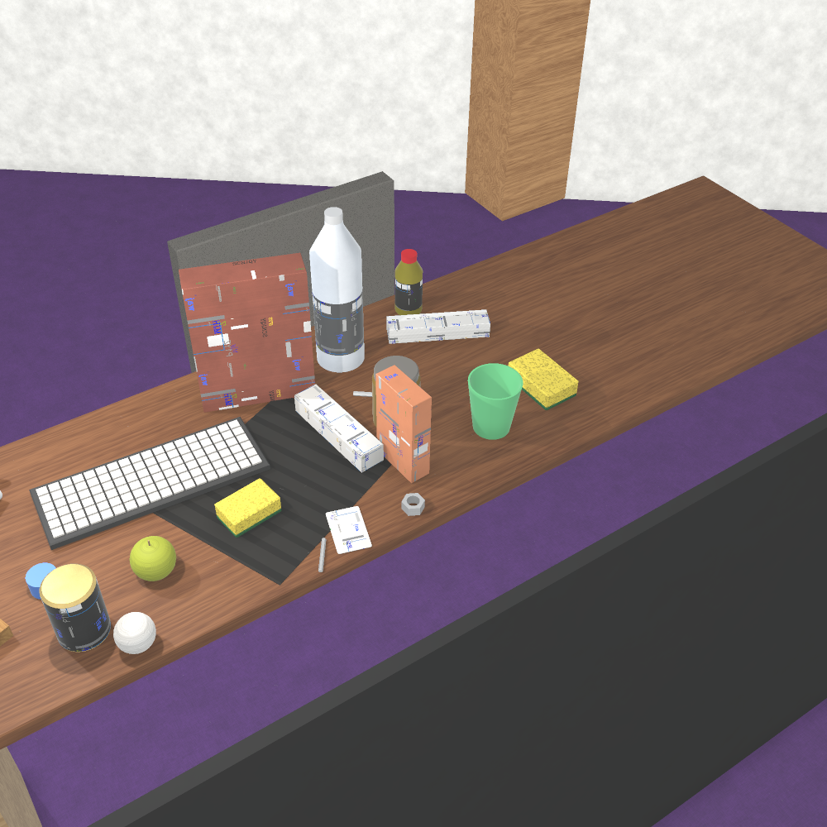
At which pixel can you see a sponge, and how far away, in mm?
(248, 508), 1549 mm

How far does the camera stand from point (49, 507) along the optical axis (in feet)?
5.139

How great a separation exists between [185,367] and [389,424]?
5.930ft

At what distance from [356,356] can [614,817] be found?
40.49 inches

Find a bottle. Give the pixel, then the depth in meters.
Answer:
(408,284), 1.902 meters

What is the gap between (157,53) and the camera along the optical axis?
3761mm

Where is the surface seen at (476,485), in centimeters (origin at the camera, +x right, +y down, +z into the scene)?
(10.3, 11.6, 163.5)

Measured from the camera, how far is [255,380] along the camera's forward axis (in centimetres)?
173.2

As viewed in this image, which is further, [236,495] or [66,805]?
[66,805]

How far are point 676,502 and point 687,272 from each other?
912 millimetres

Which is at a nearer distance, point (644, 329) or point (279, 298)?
point (279, 298)

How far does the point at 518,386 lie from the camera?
1676 millimetres

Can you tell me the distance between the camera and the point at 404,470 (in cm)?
163.3

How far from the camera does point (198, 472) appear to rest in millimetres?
1624

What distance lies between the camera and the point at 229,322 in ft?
5.370

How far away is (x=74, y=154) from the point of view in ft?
13.404

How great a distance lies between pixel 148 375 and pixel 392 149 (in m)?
1.397

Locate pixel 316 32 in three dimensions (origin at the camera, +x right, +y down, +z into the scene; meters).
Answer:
(-0.353, -1.384, 3.657)

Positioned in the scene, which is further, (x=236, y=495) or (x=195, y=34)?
(x=195, y=34)
